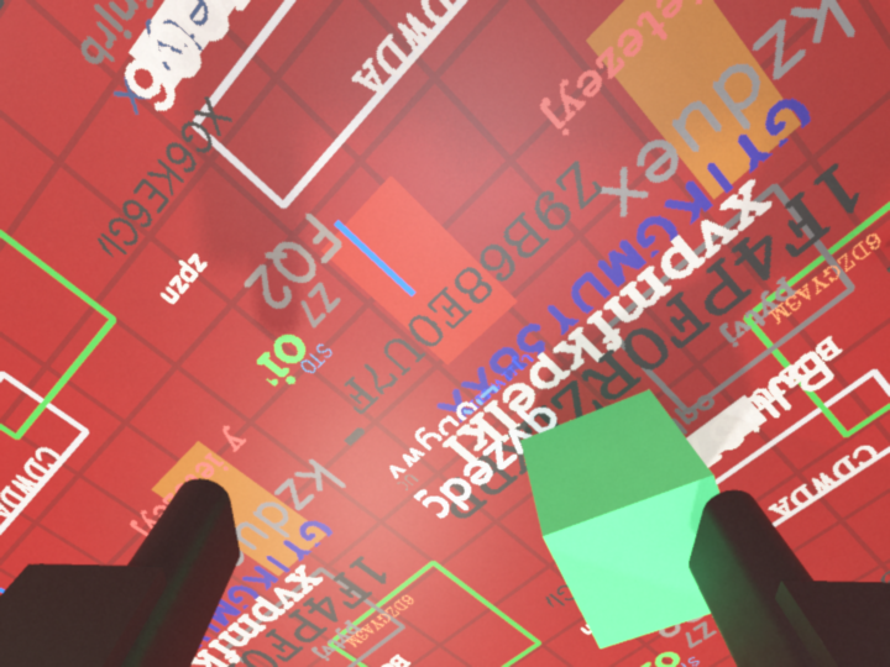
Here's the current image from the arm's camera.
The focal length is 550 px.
Along the gripper's forward direction, how far do the fingertips have left to pixel column 569, row 159?
[A] 3 inches
[B] 2 inches
Answer:
B
fingertips—pixel column 129, row 402 distance?
[A] 2 inches
[B] 7 inches
[C] 4 inches
Answer:
C
Is the cube at a distance of less than 3 inches from the tips of the gripper fingers?
[A] Yes
[B] No
Answer:
A
How far is pixel column 569, row 159 laterally from where the fingertips are?
[A] 1 inch right
[B] 1 inch left
Answer:
A
How far to the left or right of where the gripper is pointing is pixel column 94, row 436?
[A] 4 inches left
[B] 4 inches right
Answer:
A
